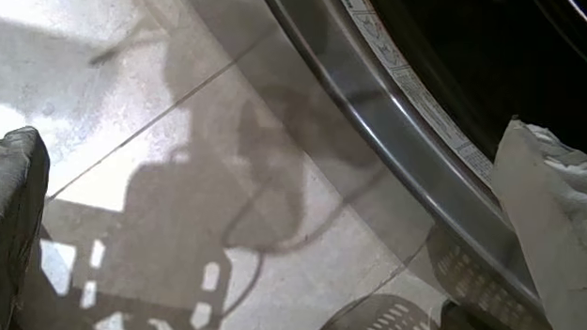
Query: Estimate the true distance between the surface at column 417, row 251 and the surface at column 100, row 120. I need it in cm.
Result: 43.1 cm.
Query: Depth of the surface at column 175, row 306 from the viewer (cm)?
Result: 72.5 cm.
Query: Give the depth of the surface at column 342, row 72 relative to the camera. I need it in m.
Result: 0.424 m.
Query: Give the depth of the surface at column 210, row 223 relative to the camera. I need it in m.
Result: 0.724 m.
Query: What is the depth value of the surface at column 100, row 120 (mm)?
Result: 671 mm.
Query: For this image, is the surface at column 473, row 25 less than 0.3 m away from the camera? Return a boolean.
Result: False
